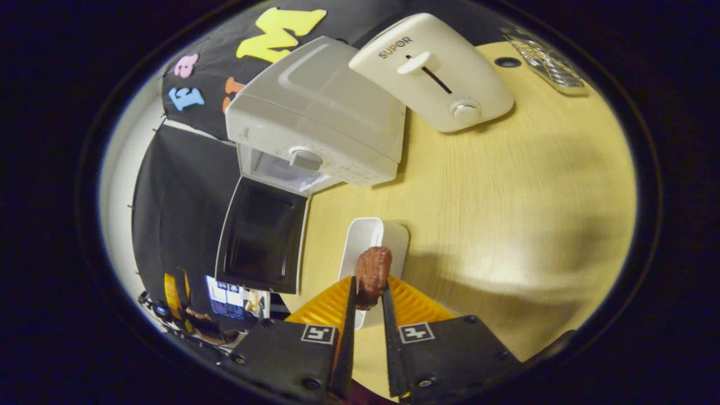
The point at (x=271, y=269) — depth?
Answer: ~0.43 m.
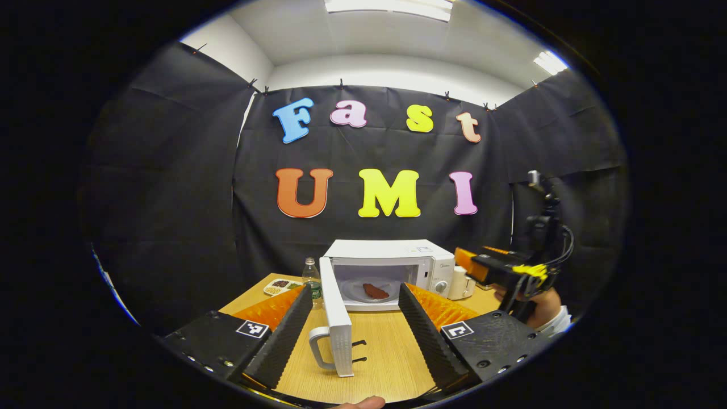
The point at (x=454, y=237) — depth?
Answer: ~0.91 m.
